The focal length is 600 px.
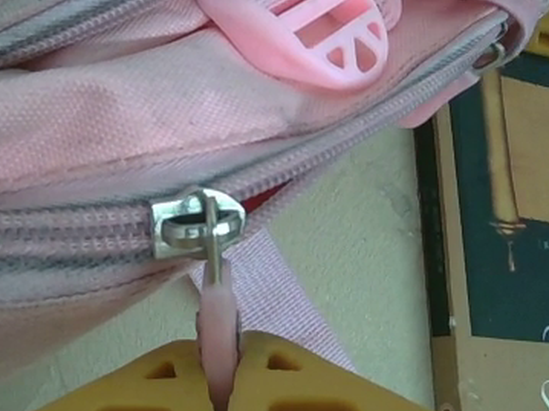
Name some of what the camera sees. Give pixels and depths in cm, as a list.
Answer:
- zipper (202, 222): 9.5 cm
- pink buckle (305, 38): 11.9 cm

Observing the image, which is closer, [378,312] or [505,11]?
[505,11]

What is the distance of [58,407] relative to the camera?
0.235 ft

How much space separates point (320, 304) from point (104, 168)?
0.116m

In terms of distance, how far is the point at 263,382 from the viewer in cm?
7.8

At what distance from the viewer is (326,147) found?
0.375ft

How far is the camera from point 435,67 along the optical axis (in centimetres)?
13.4

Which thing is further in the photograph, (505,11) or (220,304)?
(505,11)

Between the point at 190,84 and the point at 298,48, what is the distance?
0.023 m

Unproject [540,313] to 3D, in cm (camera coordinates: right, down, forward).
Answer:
(9.1, 3.7, 21.9)

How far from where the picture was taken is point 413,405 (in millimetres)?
74

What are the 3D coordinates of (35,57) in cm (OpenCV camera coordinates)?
(-4.1, -2.5, 9.6)

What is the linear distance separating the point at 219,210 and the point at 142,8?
0.041m

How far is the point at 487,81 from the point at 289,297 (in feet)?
0.396

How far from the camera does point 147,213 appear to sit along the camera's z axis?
0.094m

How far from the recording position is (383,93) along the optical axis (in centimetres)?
12.6

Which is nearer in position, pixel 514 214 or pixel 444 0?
pixel 444 0

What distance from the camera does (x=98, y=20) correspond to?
0.326 feet
